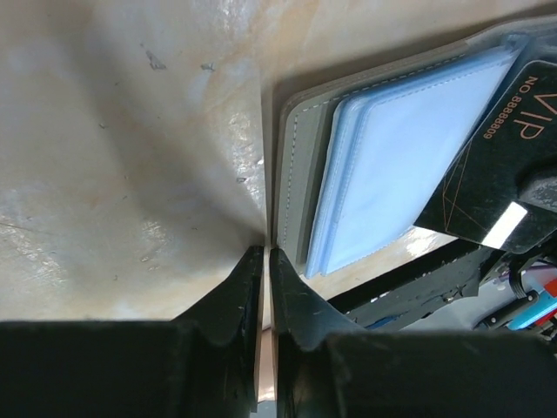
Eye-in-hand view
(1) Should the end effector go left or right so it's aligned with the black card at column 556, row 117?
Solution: right
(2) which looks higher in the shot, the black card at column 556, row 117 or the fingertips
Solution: the black card at column 556, row 117
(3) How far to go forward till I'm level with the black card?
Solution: around 2.2 cm
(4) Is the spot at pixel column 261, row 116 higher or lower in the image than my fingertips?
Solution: higher
